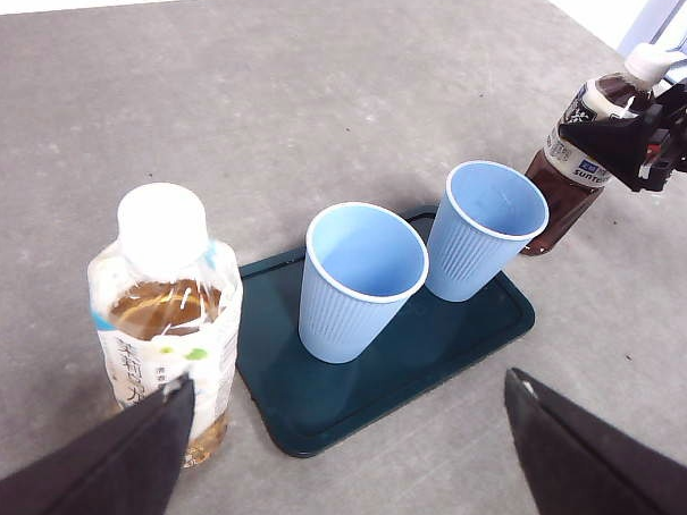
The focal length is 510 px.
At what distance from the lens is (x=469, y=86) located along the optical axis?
71.7cm

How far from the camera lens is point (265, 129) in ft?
1.844

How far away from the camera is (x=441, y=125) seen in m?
0.644

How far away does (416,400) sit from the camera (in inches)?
15.85

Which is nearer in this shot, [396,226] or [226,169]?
[396,226]

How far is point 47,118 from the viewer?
1.638ft

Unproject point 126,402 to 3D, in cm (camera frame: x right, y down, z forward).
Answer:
(-10.7, 7.2, 25.7)

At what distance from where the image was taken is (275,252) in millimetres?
462

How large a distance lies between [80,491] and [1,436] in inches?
12.16

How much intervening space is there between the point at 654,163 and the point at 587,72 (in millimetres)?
525

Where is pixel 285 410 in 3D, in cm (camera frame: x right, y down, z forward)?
(-4.2, 11.0, 37.0)

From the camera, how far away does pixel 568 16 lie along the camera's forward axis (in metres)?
0.956

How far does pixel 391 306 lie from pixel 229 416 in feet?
0.463

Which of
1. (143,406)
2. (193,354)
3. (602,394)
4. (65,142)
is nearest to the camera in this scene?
(143,406)

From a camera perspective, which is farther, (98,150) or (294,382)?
(98,150)

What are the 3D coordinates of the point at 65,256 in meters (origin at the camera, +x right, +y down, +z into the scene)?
(-0.219, 0.000, 0.412)

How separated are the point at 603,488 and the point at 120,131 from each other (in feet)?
1.729

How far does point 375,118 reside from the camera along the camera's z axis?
2.041 feet

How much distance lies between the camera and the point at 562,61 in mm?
827

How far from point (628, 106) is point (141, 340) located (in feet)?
1.283

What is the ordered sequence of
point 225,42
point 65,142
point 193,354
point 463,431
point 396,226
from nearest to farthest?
point 193,354, point 396,226, point 463,431, point 65,142, point 225,42

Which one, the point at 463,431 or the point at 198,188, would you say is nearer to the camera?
the point at 463,431

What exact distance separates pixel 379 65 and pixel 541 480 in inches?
26.33
